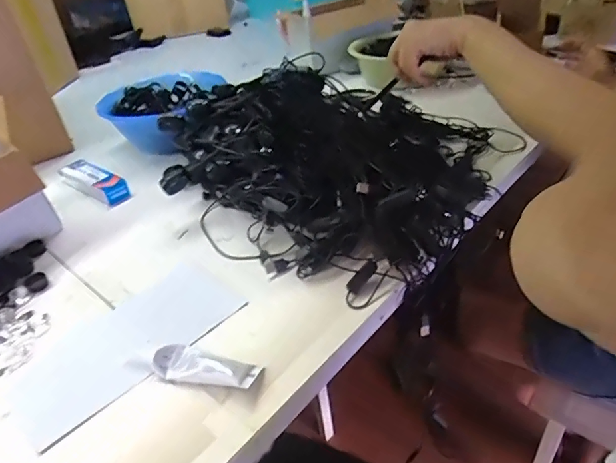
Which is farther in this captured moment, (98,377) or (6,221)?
(6,221)

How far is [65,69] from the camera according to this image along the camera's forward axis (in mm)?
1326

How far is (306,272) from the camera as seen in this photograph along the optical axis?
21.44 inches

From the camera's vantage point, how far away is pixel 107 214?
2.449 ft

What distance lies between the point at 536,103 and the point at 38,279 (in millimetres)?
626

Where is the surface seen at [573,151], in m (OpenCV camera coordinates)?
(0.302, -0.091, 0.519)

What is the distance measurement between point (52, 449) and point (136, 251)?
28.2cm

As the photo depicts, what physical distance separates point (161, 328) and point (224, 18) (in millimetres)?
1356

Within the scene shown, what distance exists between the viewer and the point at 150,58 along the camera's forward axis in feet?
5.107

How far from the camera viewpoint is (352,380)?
3.773 ft

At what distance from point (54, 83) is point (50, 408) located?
117.2cm

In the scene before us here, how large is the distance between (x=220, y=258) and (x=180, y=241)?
0.076 metres

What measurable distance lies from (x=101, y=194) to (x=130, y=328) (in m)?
0.335

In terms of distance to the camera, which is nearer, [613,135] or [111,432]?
[111,432]

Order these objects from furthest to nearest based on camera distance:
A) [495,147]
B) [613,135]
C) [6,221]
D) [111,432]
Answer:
[495,147], [6,221], [613,135], [111,432]

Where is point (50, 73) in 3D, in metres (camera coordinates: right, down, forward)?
(-0.740, -0.453, 1.311)

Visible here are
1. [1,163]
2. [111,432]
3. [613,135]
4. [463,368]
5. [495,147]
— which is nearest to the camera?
[111,432]

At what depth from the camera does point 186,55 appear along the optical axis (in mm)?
1577

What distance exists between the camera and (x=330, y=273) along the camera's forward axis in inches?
20.87

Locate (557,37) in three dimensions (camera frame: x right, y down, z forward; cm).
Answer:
(63.6, -49.5, 116.4)

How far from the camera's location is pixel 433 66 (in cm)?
55.0

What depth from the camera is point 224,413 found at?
413 mm

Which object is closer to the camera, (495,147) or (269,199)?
(269,199)
